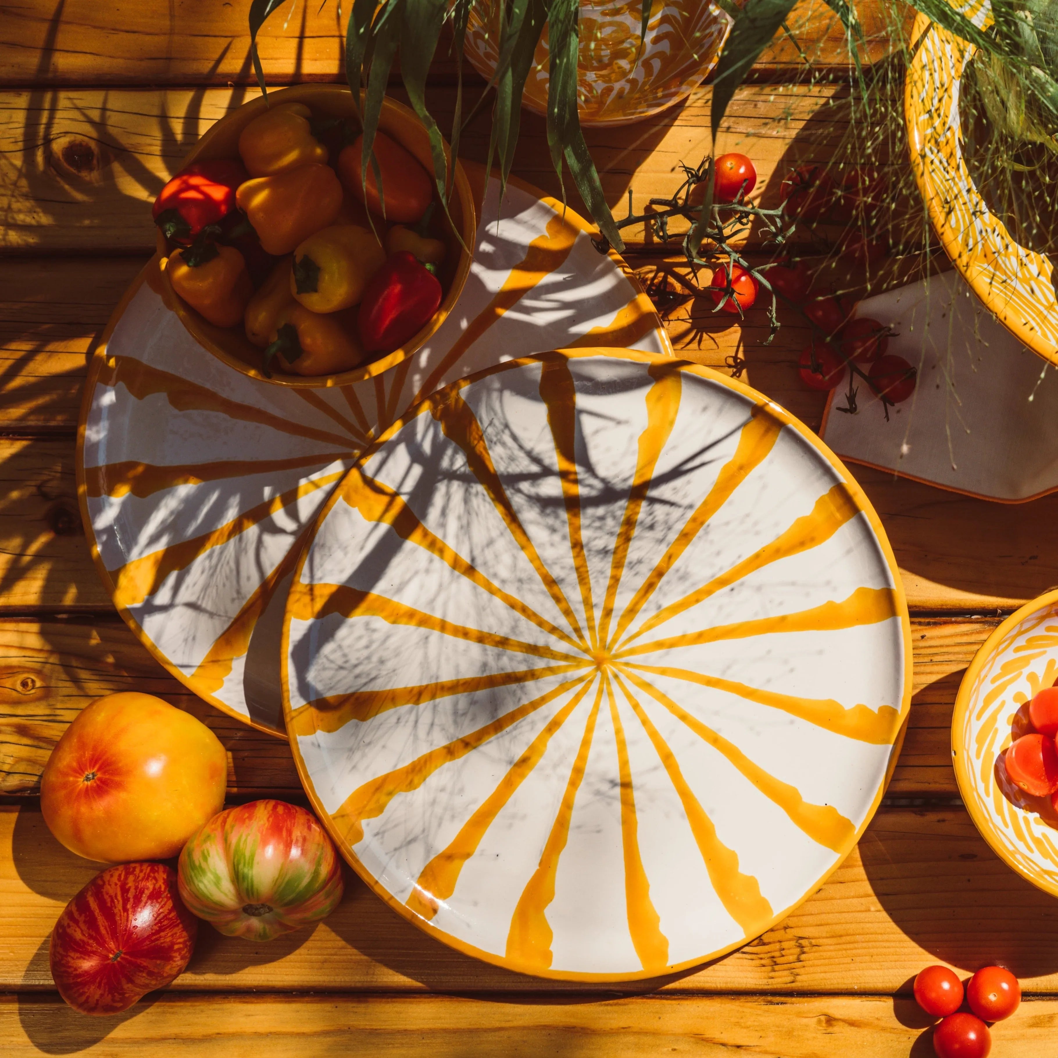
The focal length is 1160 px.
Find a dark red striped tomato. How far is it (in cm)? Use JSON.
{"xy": [121, 938], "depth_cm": 56.0}
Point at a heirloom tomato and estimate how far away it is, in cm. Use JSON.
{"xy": [131, 780], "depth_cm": 55.4}
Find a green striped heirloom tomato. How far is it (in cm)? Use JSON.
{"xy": [261, 871], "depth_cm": 55.0}
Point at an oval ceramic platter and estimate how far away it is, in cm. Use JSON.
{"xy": [596, 662], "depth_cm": 54.9}
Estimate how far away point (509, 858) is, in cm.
55.1
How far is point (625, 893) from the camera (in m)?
0.55
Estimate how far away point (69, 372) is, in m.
0.60
